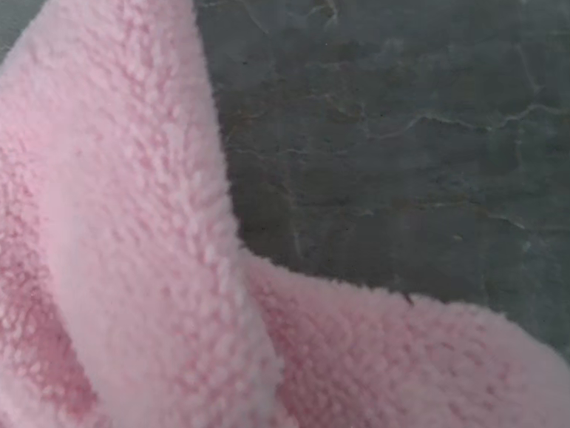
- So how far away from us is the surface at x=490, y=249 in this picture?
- About 15.3 centimetres
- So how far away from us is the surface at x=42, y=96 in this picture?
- About 7.3 centimetres
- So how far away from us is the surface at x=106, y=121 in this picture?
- About 6.8 centimetres
